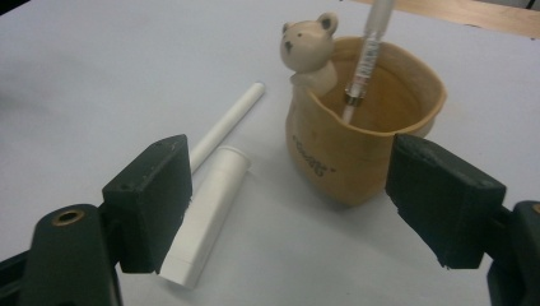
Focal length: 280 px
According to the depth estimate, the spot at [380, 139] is 0.125 metres from the camera.
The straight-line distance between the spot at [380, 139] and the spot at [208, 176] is 0.108 metres.
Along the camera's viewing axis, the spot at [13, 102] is 0.269 metres out.
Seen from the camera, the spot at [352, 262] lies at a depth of 0.166 metres.
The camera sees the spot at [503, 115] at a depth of 0.223 metres.
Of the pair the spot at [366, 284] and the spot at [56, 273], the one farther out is the spot at [366, 284].
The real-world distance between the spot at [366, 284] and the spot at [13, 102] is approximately 0.348 metres.
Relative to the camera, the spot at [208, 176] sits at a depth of 0.181 metres.
